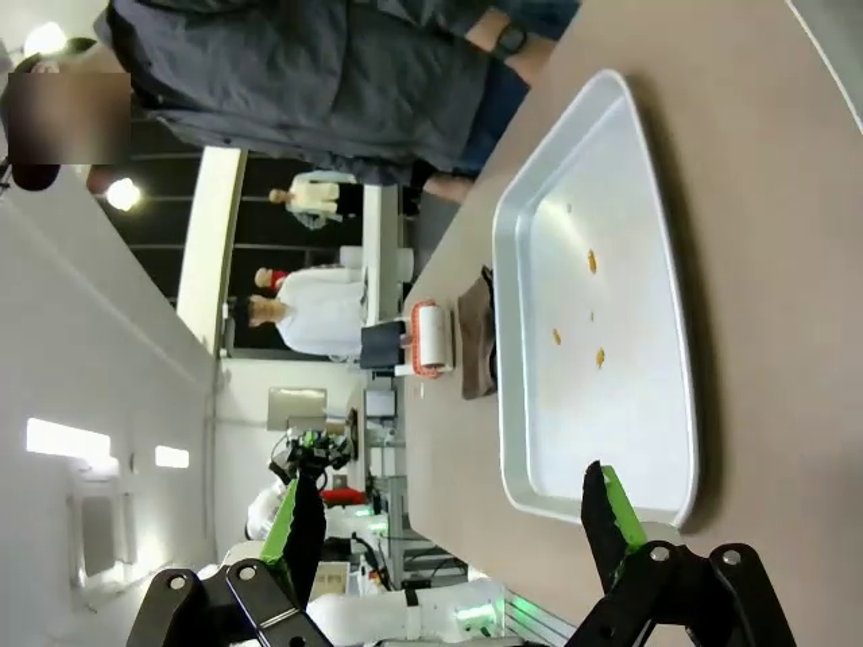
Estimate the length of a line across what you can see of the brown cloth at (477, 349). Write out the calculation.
Physical size: about 16.6 cm
Opposite edges: (474, 284), (480, 397)
Size in the image = sqrt((480 - 474)^2 + (397 - 284)^2) = 113 px
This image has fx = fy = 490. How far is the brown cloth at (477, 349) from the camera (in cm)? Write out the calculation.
Distance from the camera = focal length * physical size / size in the image = 490 * 16.6 / 113 = 72.0 cm
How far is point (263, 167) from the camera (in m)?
6.119
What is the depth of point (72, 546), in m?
2.044
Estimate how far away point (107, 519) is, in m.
2.558
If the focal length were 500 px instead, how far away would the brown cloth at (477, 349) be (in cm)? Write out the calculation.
Distance from the camera = focal length * physical size / size in the image = 500 * 16.6 / 113 = 73.5 cm
